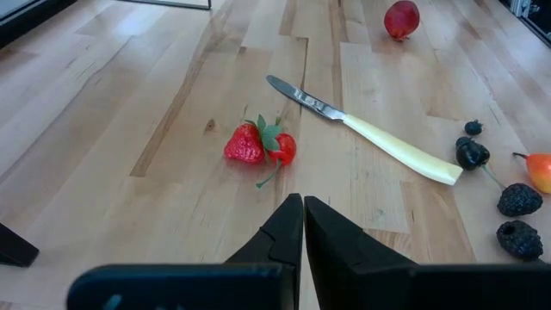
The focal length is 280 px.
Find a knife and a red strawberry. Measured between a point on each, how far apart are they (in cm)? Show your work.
Knife: at (431, 167), depth ≈ 23.0 cm
Red strawberry: at (244, 149), depth ≈ 22.1 cm
Gap across the image ≈ 15.5 cm
Depth gap = 23.0 − 22.1 = 0.9 cm
Distance = √(gap across the image² + depth gap²) = √(15.5² + 0.9²) = 15.5 cm
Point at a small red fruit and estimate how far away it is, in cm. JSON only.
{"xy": [402, 18], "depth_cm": 38.0}
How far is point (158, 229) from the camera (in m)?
0.19
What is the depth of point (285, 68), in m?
0.34
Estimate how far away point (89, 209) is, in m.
0.20
